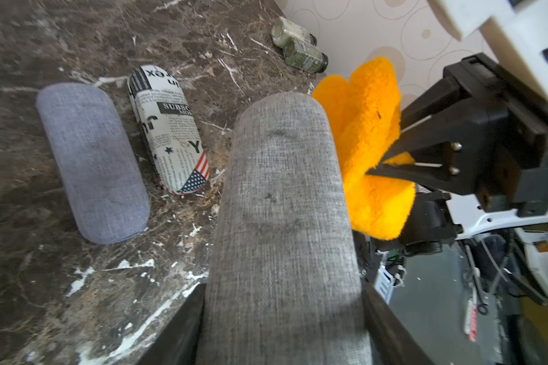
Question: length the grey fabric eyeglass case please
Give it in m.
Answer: 0.160 m

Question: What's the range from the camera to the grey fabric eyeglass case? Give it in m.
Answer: 0.219 m

